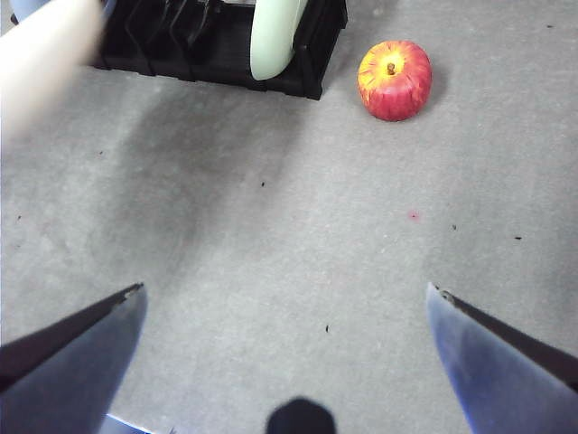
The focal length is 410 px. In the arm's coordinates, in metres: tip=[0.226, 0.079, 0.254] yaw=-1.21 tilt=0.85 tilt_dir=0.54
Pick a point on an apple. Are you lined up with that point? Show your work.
Apple: at (394, 74)
Where the gripper would land if lowered straight down: (349, 370)
Error right in the picture ≈ 0.060 m
Error up in the picture ≈ 0.250 m
Picture right, in the arm's axes = (cos(yaw), sin(yaw)) = (cos(-1.21), sin(-1.21)) = (0.353, -0.936)
Picture up, in the arm's axes = (-sin(yaw), cos(yaw)) = (0.936, 0.353)
Move = error right × picture right + error up × picture up = 0.060 × (0.353, -0.936) + 0.250 × (0.936, 0.353) = (0.255, 0.032) m
Target = tip + move = (0.226, 0.079) + (0.255, 0.032) = (0.481, 0.111) m
Length of the move = √(0.255² + 0.032²) = 0.257 m
Lined up (within 0.02 m)? 0.257 ≥ 0.02, so no
